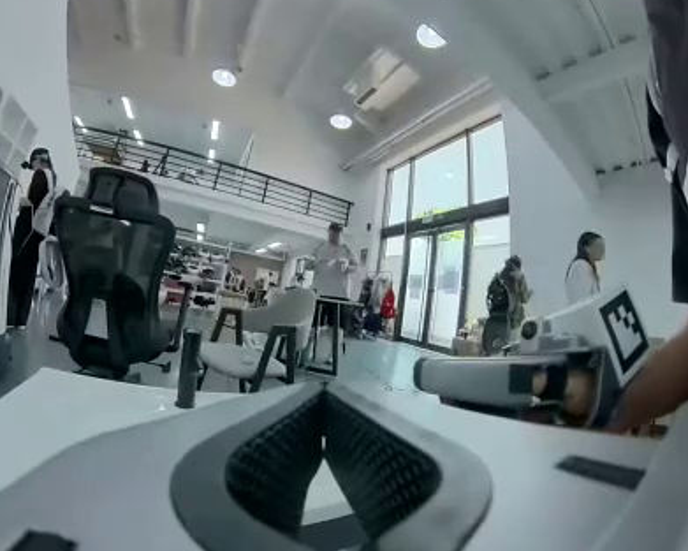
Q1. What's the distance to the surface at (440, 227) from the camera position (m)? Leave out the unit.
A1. 5.11

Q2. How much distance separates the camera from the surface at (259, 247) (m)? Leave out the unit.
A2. 6.66

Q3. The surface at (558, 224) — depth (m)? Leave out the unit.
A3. 2.96

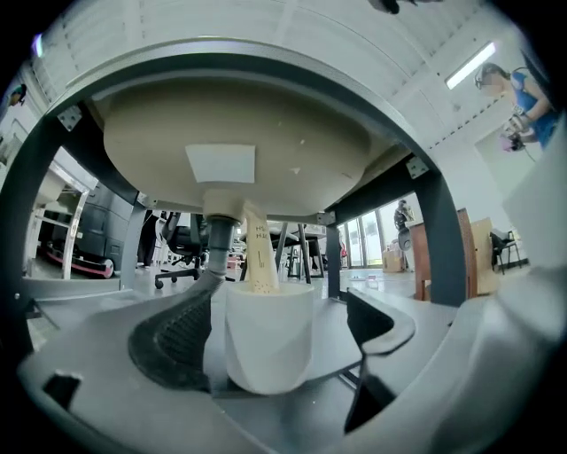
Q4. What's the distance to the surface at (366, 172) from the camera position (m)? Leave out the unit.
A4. 0.28

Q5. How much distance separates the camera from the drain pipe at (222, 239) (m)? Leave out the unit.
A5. 0.19

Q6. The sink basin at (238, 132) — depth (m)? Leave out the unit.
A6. 0.12

